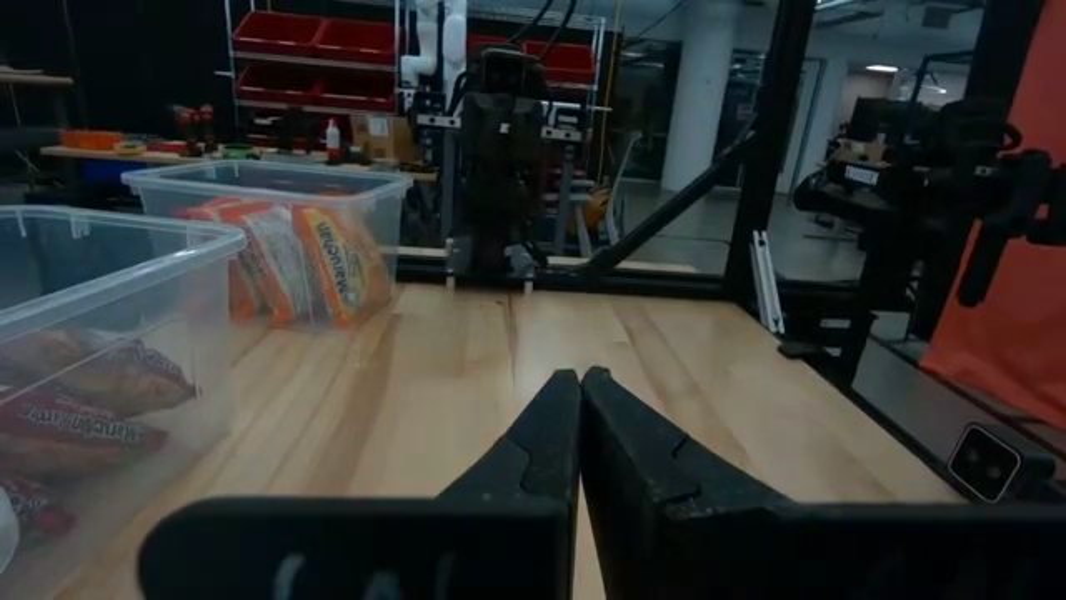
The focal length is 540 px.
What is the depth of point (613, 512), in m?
0.077
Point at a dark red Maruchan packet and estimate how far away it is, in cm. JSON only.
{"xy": [64, 439], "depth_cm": 25.8}
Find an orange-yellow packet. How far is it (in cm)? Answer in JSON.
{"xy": [338, 242], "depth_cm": 53.2}
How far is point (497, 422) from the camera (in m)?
0.442
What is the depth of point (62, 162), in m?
2.730
